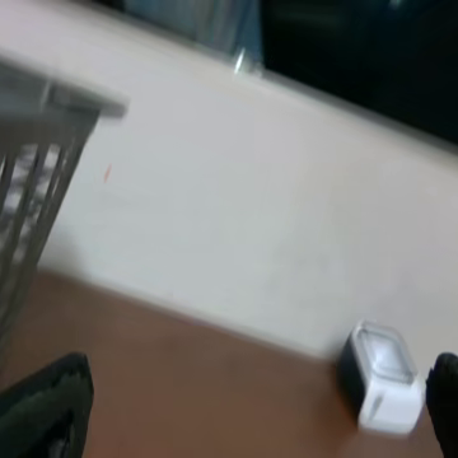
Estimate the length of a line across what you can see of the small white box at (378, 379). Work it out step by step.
Physical span ≈ 10.5 cm
Edges: (346, 395), (413, 364)
Span in pixels = √((413 − 346)² + (395 − 364)²) = 74 px
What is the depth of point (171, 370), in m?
0.499
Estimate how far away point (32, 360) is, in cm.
42.7
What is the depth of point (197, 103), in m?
0.581
